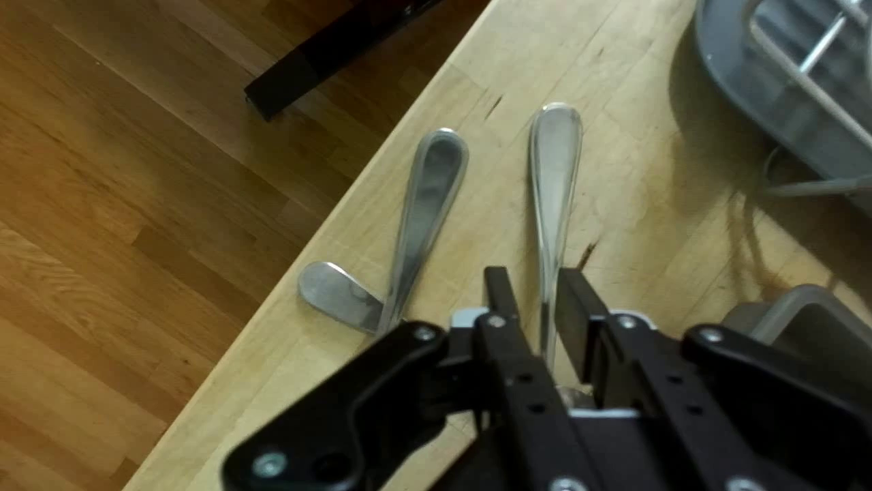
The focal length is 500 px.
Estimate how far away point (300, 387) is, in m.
0.223
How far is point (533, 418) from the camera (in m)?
0.085
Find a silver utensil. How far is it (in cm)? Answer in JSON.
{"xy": [555, 131], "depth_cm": 22.2}
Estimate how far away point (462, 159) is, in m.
0.220
